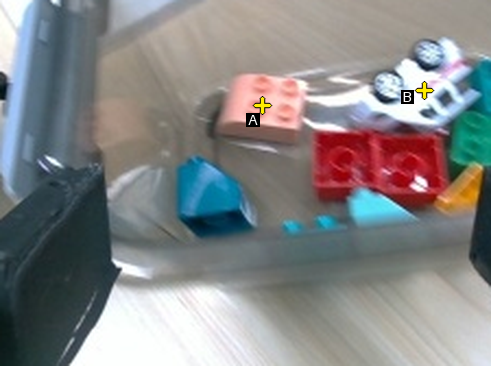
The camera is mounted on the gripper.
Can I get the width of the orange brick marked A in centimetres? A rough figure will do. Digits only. 5
